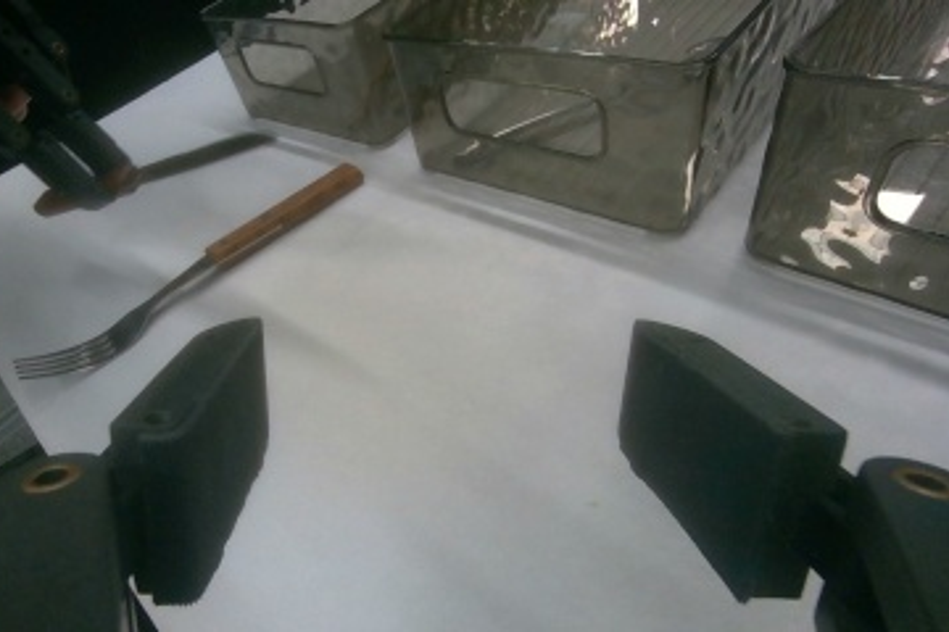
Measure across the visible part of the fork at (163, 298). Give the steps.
Physical size ≈ 20.0 cm
Opposite edges: (32, 378), (362, 180)
Size in the image = √((362 - 32)² + (378 - 180)²) = 385 px
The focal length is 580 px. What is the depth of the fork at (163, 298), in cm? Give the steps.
Depth = focal length × physical size / size in the image = 580 × 20.0 / 385 = 30.1 cm
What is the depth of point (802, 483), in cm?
6.7
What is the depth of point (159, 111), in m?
0.485
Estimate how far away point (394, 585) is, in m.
0.174
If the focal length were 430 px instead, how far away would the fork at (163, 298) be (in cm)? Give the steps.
Depth = focal length × physical size / size in the image = 430 × 20.0 / 385 = 22.3 cm
